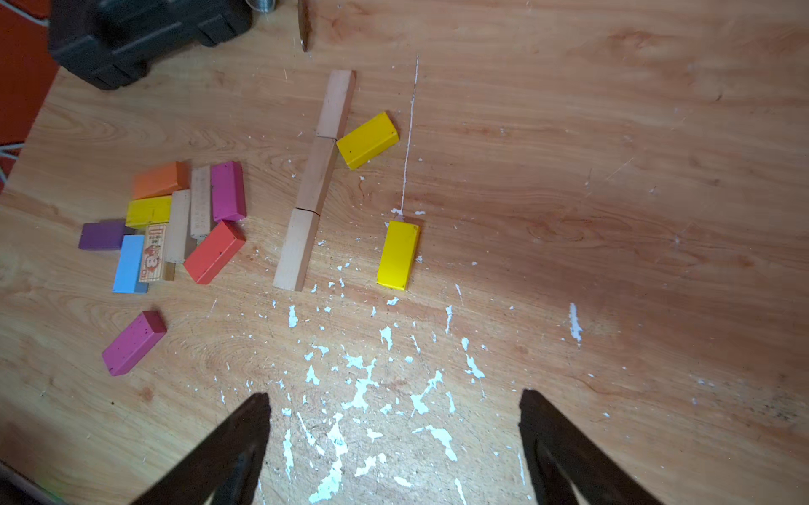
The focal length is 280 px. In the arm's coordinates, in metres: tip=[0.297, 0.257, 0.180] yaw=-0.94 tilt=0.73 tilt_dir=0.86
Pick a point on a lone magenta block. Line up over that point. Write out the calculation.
Lone magenta block: at (134, 343)
Going straight down, the gripper lands at: (434, 355)
Error right in the image ≈ -0.307 m
Error up in the image ≈ 0.002 m
Image right, in the arm's axes = (cos(yaw), sin(yaw)) = (cos(-0.94), sin(-0.94)) = (0.590, -0.808)
Image up, in the arm's axes = (-sin(yaw), cos(yaw)) = (0.808, 0.590)
Move = error right × image right + error up × image up = -0.307 × (0.590, -0.808) + 0.002 × (0.808, 0.590) = (-0.180, 0.249) m
Target = tip + move = (0.297, 0.257) + (-0.180, 0.249) = (0.117, 0.506) m
Distance to move = √((-0.180)² + 0.249²) = 0.307 m
Lined up to begin with (within 0.02 m)? 0.307 ≥ 0.02, so no
